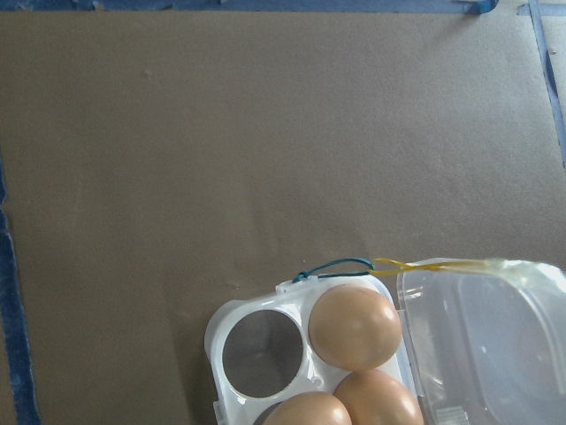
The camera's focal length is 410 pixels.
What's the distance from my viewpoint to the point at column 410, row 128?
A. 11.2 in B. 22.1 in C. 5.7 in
A

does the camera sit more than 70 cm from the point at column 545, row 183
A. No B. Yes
A

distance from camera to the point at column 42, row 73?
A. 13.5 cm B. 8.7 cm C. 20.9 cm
C

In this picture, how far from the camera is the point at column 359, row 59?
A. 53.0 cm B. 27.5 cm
B

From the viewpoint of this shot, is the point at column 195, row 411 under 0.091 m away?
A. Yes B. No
B

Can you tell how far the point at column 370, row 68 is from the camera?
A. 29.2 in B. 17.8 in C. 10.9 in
C

